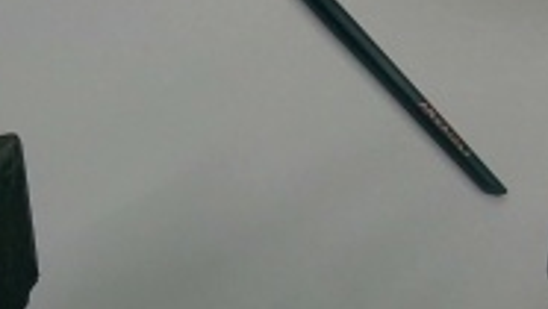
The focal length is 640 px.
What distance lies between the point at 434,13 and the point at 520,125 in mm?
55

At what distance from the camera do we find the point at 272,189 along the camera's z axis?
200 millimetres

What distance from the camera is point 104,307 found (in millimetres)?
179

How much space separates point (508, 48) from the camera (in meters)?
0.232

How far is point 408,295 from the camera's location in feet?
0.596

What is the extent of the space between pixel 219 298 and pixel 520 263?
88 millimetres

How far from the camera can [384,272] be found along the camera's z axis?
185 millimetres

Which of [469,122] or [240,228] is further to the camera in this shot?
[469,122]

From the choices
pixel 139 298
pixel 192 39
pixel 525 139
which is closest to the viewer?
pixel 139 298

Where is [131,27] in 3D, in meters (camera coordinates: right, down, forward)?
(-0.053, -0.046, 0.237)

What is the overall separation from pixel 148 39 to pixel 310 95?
0.208 feet

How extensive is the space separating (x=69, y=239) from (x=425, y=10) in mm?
151

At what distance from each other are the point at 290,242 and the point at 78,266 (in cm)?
6.3

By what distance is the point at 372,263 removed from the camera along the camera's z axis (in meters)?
0.187

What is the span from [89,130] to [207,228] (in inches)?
2.15

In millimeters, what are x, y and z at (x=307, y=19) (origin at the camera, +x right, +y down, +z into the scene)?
(12, -49, 240)

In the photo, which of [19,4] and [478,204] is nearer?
[478,204]

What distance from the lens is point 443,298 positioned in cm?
18.1

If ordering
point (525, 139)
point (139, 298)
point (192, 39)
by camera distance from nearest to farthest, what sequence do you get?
point (139, 298)
point (525, 139)
point (192, 39)

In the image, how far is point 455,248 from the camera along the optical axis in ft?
0.622

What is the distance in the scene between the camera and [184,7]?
0.243 meters

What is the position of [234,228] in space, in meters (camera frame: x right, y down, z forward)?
(-0.012, 0.023, 0.193)

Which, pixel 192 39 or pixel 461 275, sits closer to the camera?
pixel 461 275
